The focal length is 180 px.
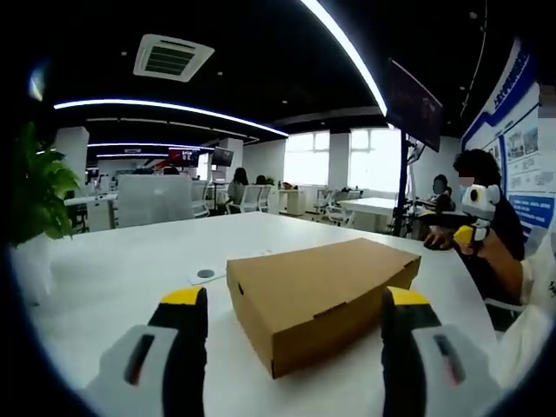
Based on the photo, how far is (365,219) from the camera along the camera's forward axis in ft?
9.330

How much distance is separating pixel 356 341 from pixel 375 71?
304.3 centimetres

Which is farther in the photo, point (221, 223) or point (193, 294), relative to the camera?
point (221, 223)

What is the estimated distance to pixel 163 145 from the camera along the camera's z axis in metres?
4.600

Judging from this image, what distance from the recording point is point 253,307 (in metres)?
0.157

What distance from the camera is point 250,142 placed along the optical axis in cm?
643.2

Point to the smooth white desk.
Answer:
[113,269]

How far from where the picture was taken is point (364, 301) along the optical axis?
0.587ft

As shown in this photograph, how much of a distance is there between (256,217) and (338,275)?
0.846m

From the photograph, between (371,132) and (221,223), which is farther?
(371,132)

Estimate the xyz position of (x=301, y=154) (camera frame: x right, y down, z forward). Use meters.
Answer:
(0.308, -1.798, 5.624)

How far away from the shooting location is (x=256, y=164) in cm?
633.2

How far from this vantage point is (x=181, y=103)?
112.96 inches

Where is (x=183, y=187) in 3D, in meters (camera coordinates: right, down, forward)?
(-0.615, -0.135, 0.911)

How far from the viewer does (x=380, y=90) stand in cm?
223.9

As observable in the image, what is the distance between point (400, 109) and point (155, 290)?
1090 mm

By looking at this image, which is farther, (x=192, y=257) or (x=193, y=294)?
(x=192, y=257)

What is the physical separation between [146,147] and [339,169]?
20.030 ft
